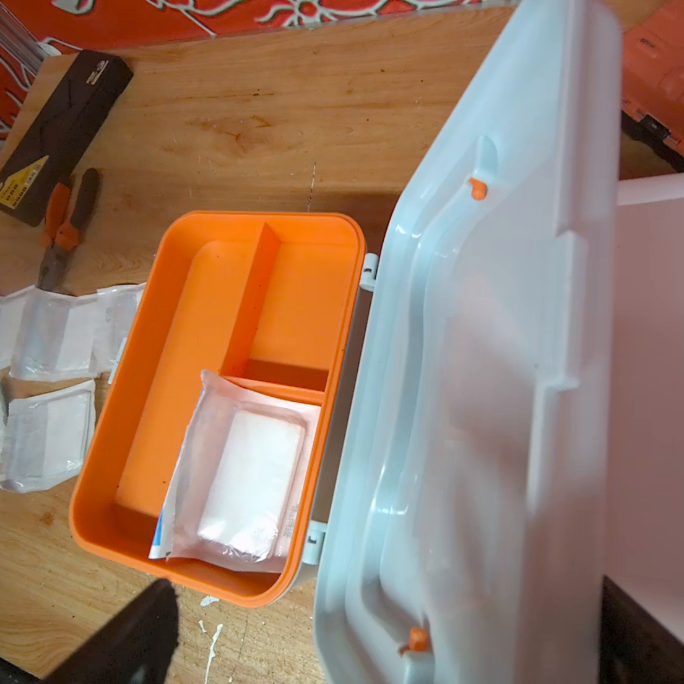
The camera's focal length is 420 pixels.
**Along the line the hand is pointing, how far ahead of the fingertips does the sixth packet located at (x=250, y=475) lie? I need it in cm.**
13.1 cm forward.

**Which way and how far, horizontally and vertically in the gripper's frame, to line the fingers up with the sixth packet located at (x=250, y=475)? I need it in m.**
Move 0.080 m left and 0.078 m down.

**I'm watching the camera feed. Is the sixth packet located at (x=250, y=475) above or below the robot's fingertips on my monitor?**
The sixth packet located at (x=250, y=475) appears above the robot's fingertips in the photo.

